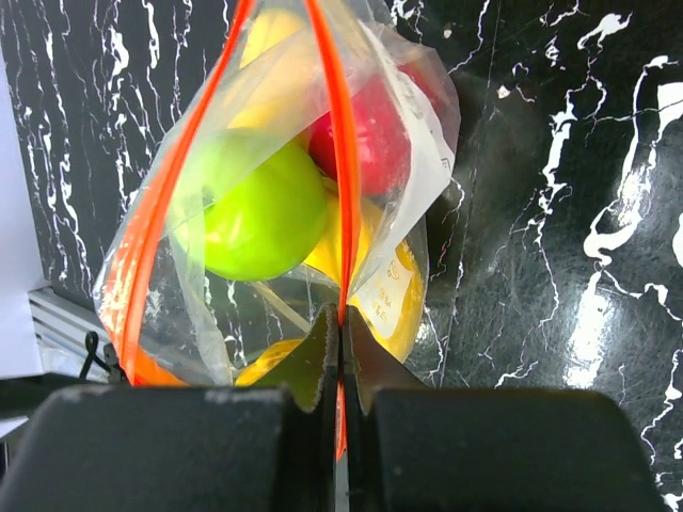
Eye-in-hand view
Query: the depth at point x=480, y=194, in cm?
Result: 25.7
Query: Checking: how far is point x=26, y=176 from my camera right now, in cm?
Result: 55.1
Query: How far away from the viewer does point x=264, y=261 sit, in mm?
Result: 193
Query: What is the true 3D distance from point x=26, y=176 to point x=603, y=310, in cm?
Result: 66.9
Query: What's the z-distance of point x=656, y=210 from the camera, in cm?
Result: 21.3
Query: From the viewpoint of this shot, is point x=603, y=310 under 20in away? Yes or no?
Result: yes
